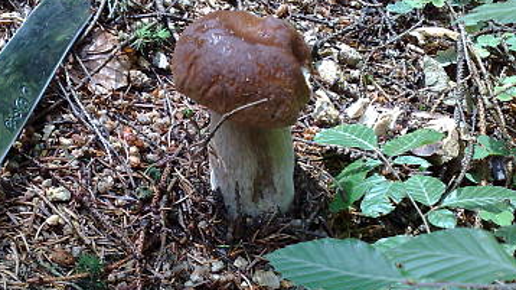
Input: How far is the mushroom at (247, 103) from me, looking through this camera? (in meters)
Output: 0.422 meters
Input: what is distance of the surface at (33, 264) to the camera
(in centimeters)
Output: 44.8 centimeters
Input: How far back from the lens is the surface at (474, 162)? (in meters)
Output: 0.531 meters
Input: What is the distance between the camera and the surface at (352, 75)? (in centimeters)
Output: 61.3 centimeters
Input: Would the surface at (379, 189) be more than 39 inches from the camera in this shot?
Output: Nope
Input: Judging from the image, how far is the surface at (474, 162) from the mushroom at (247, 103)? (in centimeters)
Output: 22.1 centimeters
